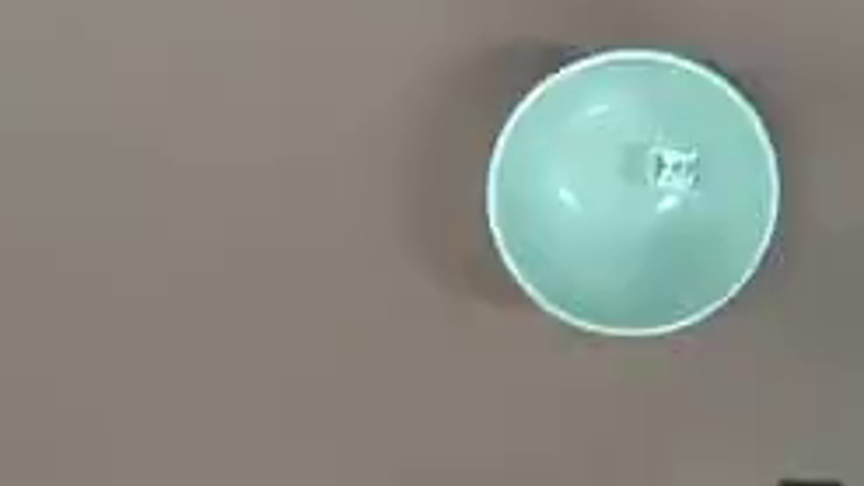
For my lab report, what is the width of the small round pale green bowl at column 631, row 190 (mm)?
124 millimetres
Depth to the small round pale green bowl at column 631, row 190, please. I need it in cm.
60 centimetres
